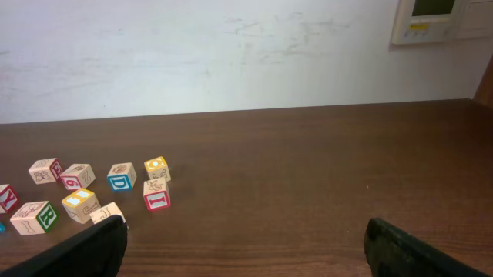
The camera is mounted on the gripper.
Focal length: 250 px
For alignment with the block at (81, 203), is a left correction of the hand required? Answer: Yes
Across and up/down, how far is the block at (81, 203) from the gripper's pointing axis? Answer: Left 0.211 m, down 0.139 m
